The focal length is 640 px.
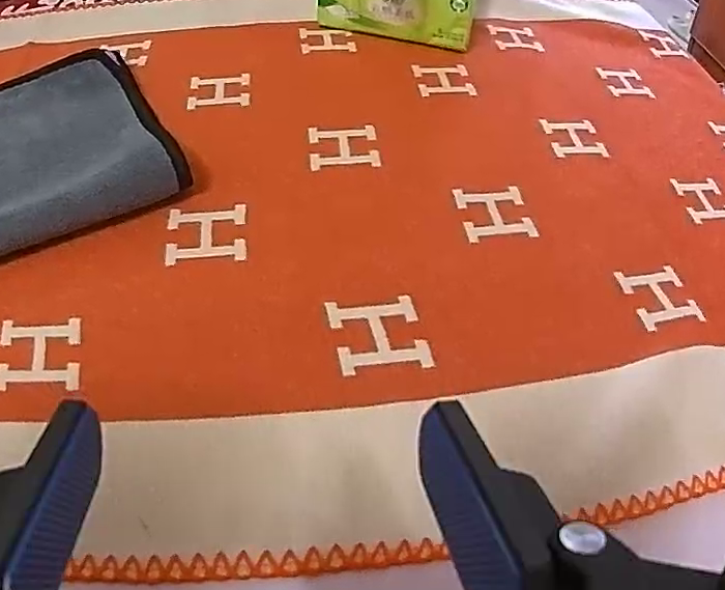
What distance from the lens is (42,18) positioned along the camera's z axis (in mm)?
522

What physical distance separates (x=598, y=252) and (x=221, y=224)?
0.228 m

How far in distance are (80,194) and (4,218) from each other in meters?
0.047

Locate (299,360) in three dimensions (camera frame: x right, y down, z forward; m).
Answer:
(-0.030, 0.032, 0.308)

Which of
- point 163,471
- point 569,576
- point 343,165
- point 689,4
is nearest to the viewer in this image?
point 569,576

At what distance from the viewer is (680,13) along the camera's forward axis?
7.914 feet

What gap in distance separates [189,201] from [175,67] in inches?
6.34

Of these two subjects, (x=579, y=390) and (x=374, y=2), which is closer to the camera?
(x=579, y=390)

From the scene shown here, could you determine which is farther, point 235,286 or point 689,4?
point 689,4

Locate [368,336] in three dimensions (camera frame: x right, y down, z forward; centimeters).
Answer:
(0.3, 2.1, 32.0)

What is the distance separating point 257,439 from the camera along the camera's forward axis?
280mm

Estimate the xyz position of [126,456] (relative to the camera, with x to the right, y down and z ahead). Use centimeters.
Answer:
(-10.4, 7.5, 26.5)

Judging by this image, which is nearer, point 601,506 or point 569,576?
point 569,576

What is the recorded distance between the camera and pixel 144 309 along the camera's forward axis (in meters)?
0.318

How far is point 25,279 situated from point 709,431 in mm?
383

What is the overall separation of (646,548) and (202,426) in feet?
0.703

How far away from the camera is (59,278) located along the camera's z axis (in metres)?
0.324

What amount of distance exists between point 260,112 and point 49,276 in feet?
0.630

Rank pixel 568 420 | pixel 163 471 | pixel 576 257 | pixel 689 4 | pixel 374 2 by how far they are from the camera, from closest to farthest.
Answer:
1. pixel 163 471
2. pixel 568 420
3. pixel 576 257
4. pixel 374 2
5. pixel 689 4

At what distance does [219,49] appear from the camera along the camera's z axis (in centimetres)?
48.8

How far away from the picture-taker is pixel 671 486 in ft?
0.901

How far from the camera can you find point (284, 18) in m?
0.530

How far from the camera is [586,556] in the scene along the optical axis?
8.0cm
